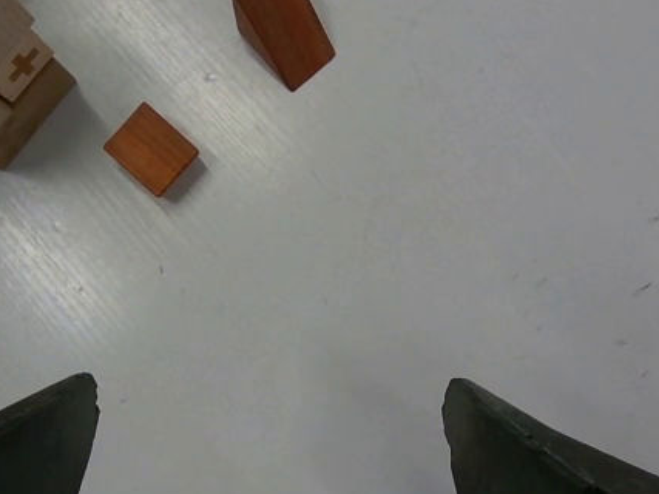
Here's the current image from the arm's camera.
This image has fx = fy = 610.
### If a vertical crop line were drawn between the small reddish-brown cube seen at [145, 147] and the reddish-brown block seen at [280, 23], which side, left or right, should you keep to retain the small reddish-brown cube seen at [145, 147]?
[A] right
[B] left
B

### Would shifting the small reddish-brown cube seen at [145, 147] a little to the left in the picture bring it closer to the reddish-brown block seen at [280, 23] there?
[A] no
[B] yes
A

